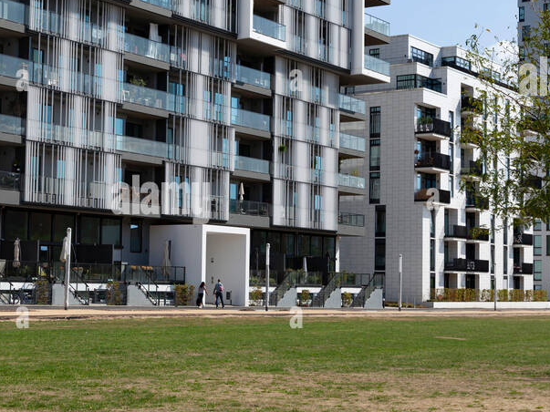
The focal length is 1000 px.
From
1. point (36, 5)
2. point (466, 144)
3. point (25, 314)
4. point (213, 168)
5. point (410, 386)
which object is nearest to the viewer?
point (466, 144)

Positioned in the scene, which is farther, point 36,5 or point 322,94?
point 322,94

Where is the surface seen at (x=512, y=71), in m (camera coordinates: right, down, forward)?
(3.14, -1.79, 13.86)

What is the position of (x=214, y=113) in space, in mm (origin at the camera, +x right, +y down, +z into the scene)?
(-4065, -6215, 67123)

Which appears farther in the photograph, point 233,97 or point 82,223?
point 233,97

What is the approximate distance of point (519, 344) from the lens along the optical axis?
33808 mm

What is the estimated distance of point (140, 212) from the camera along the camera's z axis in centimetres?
6120

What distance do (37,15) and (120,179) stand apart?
11237 millimetres

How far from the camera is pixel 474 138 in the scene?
13297 mm

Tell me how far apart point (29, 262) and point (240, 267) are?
17.7 meters

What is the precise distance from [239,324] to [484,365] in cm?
1861

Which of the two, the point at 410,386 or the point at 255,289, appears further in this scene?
the point at 255,289

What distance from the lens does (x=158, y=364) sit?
21011 millimetres

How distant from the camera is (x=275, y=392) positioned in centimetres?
1662

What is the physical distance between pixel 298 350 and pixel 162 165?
37537 mm

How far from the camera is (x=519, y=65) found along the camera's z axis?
13.4m

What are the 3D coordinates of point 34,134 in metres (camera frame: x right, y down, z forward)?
(-13.35, -4.00, 54.42)

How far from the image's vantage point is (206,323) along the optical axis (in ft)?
136

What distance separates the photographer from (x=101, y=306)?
5308 centimetres

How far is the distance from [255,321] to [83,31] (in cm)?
2185

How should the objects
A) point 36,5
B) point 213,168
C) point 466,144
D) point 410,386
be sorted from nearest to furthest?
point 466,144 < point 410,386 < point 36,5 < point 213,168

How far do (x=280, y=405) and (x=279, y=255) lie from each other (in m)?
60.7

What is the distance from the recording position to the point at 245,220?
6999 cm
